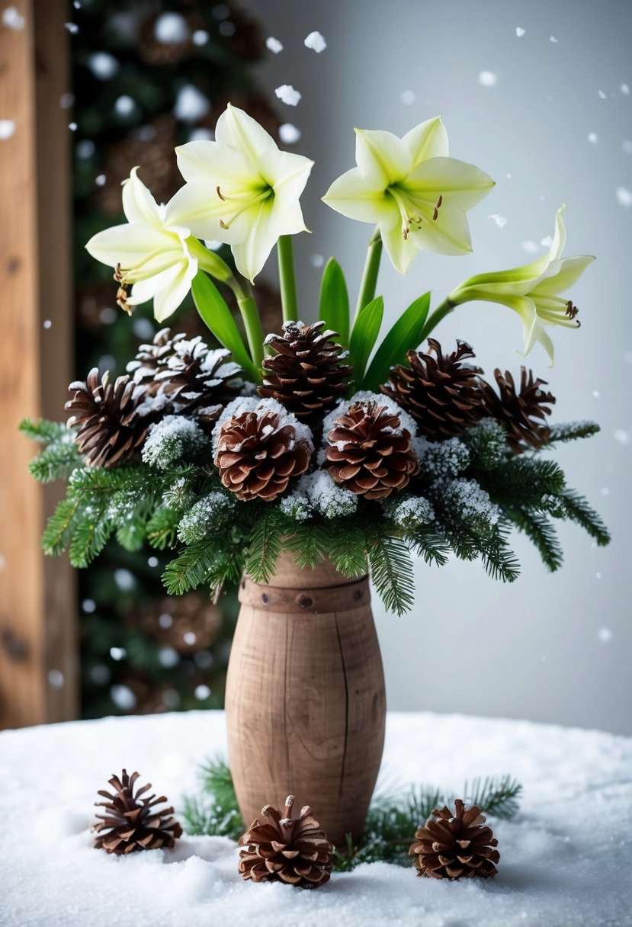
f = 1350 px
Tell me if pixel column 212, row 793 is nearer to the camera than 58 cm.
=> No.
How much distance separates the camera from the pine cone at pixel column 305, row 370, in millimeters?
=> It's 1075 mm away.
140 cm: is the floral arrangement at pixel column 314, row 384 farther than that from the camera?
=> No.
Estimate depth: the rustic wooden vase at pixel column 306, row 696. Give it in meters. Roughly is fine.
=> It's 1.11 m away.
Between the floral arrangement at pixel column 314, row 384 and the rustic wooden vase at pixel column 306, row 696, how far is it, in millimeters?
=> 258 mm or so.
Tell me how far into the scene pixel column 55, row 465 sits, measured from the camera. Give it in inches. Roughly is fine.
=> 47 in.
